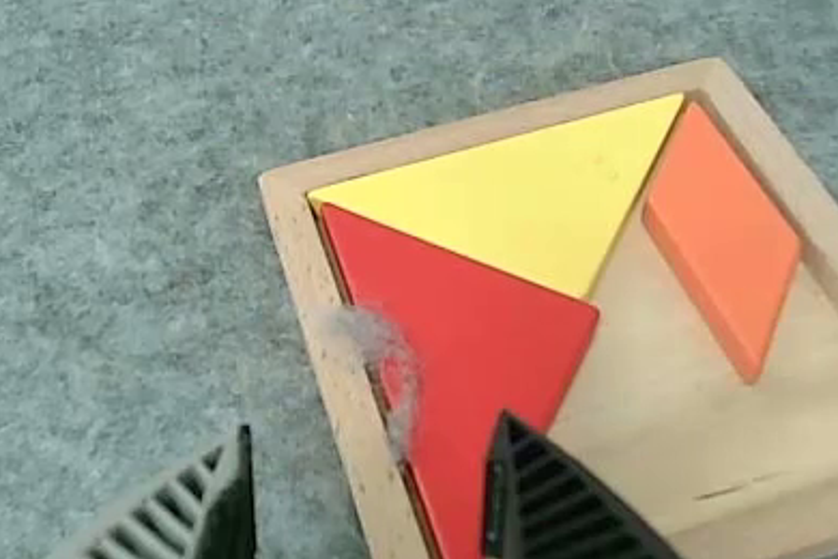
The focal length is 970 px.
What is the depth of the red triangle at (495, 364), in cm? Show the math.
True size ≈ 3.9 cm
Endpoints: (420, 390), (595, 330)
Size in the image = sqrt((595 - 420)^2 + (390 - 330)^2) = 185 px
Distance from the camera = focal length * true size / size in the image = 970 * 3.9 / 185 = 20.4 cm
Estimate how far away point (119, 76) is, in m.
0.272
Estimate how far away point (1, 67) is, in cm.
27.8
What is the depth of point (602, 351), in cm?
20.7
